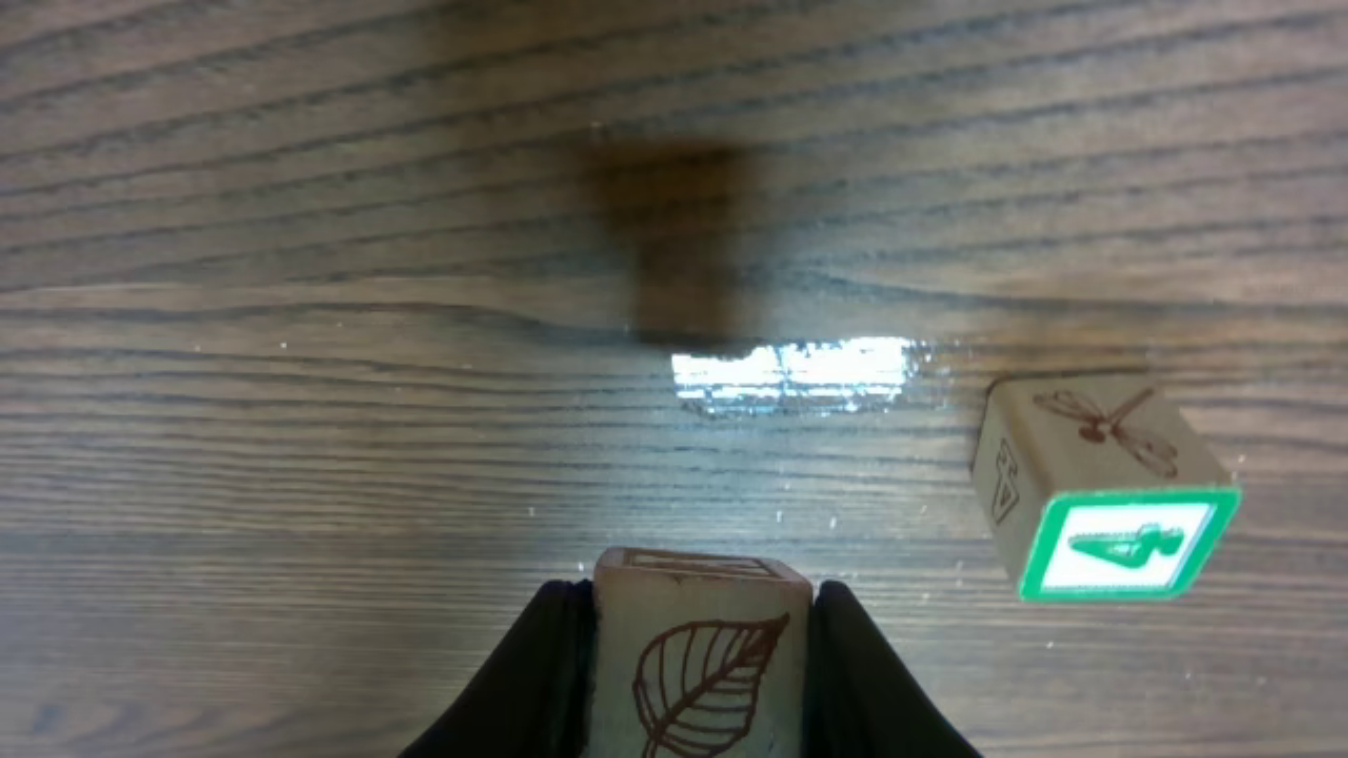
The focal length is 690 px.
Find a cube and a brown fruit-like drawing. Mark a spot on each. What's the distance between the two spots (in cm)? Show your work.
Cube: pixel (1102, 483), depth ≈ 11.0 cm
Brown fruit-like drawing: pixel (696, 691), depth ≈ 8.5 cm
Difference across the image ≈ 7.0 cm
Depth difference = 11.0 − 8.5 = 2.5 cm
Straight-line distance = √(difference across the image² + depth difference²) = √(7.0² + 2.5²) = 7.4 cm
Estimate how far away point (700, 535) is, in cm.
16.6
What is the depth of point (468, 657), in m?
0.20
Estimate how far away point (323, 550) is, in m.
0.18
